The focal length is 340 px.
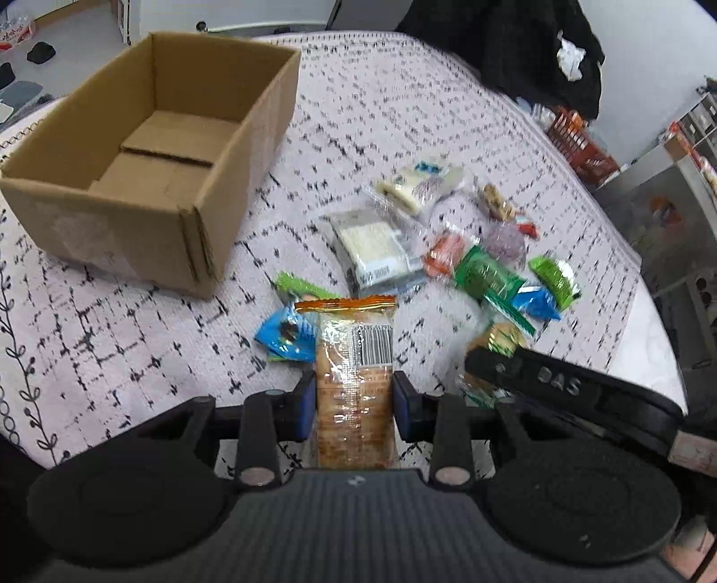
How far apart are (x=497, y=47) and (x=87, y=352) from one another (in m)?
0.70

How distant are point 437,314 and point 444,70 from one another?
0.47 meters

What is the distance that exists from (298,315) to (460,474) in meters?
0.15

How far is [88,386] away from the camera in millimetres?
159

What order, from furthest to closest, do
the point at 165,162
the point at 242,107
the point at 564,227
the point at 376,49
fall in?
the point at 376,49
the point at 564,227
the point at 242,107
the point at 165,162

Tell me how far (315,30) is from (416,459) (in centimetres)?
175.7

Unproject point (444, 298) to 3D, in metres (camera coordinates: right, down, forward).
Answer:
(0.073, 0.000, 0.267)

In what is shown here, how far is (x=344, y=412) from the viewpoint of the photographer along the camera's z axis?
133 millimetres

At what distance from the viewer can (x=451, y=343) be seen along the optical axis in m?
0.25

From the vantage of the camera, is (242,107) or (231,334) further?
(242,107)

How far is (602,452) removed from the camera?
5.6cm

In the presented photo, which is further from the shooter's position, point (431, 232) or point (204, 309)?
point (431, 232)

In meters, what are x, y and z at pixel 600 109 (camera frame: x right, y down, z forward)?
(0.697, -0.538, 0.637)

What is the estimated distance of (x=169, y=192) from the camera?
23.0 cm

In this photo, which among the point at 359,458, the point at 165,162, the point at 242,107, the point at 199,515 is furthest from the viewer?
the point at 242,107

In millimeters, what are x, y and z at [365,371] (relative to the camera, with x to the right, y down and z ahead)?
(4, 30, 138)

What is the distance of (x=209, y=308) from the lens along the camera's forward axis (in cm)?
20.8

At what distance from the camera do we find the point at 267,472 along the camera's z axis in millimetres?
62

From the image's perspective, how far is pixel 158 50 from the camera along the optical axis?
20.2 centimetres

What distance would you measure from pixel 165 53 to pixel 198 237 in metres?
0.23

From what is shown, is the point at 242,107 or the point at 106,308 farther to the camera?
the point at 242,107

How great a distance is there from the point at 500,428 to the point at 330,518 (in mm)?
57

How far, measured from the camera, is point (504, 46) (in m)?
0.43
